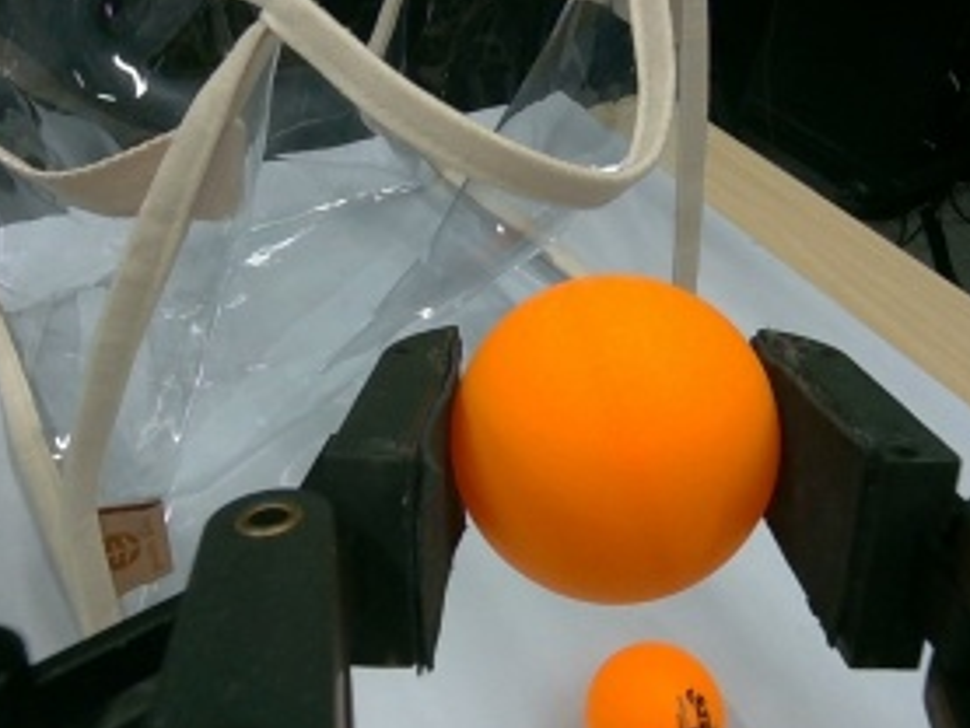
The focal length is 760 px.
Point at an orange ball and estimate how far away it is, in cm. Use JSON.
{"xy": [614, 418], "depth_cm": 7.5}
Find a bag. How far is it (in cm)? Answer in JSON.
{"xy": [232, 187], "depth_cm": 18.6}
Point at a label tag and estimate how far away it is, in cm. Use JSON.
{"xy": [134, 540], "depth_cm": 23.0}
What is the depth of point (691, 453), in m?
0.076
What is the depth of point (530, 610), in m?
0.262
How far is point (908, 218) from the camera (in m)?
1.600
